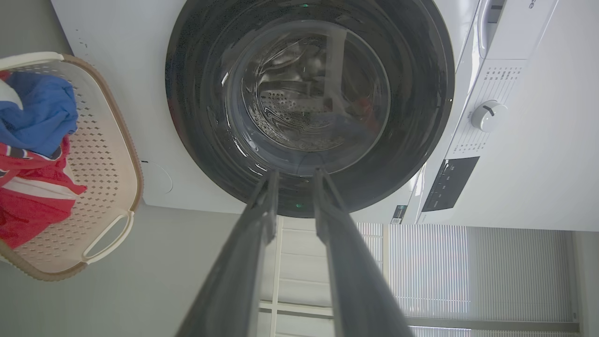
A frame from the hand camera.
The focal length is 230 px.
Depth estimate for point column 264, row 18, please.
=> About 13.6 inches
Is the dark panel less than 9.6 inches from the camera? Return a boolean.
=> False
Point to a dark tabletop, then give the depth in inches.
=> I can't find the dark tabletop in this picture.
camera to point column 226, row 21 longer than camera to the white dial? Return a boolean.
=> False
